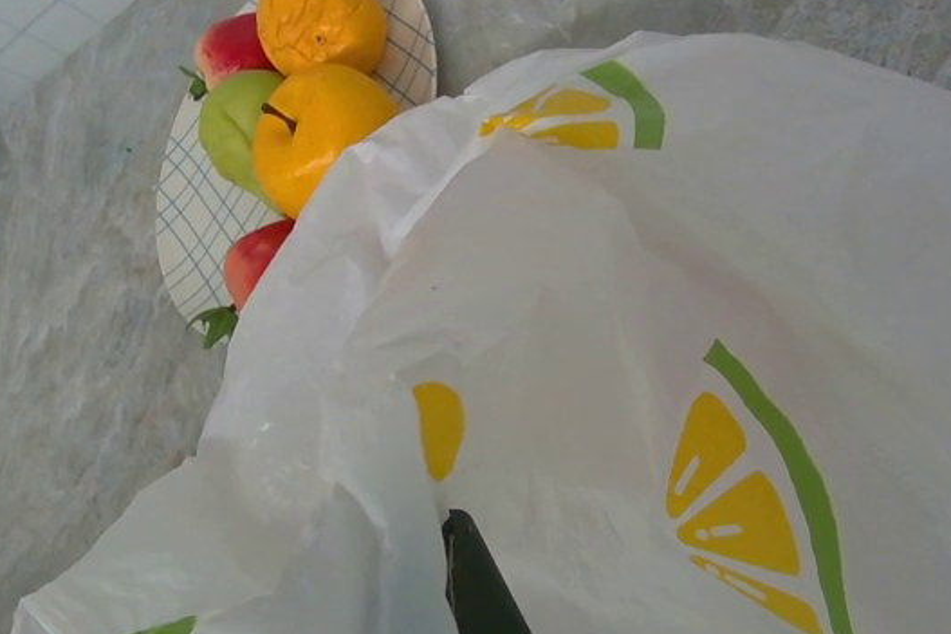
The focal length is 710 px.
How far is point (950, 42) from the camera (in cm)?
23.4
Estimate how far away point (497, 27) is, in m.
0.362
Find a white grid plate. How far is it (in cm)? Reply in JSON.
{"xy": [204, 210], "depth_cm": 48.5}
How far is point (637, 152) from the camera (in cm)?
19.7
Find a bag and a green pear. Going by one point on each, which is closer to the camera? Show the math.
Bag: at (637, 304), depth ≈ 18.9 cm
Green pear: at (231, 109), depth ≈ 37.9 cm
Depths: 18.9 < 37.9
Answer: bag
